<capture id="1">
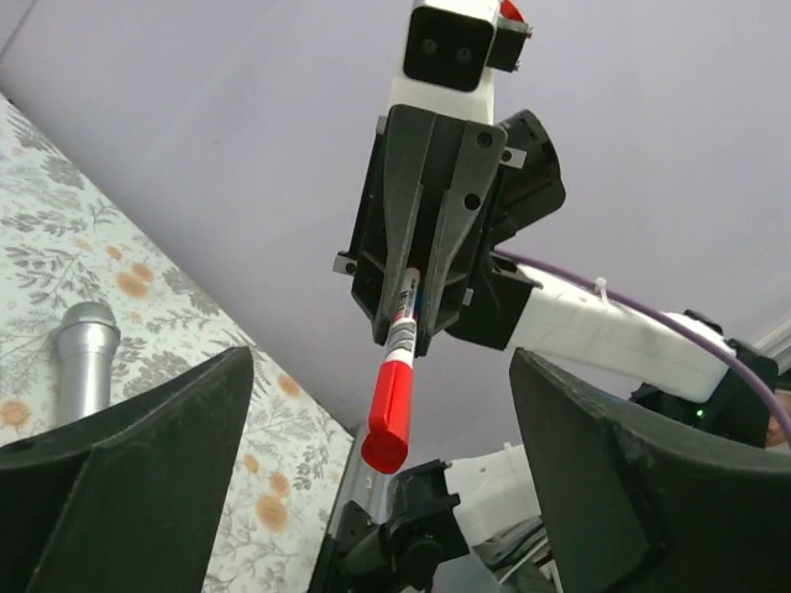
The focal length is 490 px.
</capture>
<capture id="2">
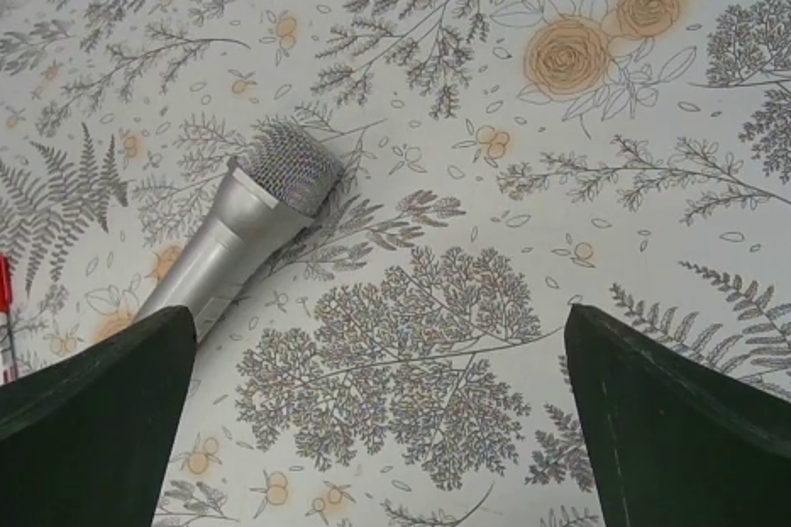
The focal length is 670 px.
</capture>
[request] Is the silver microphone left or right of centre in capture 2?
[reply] left
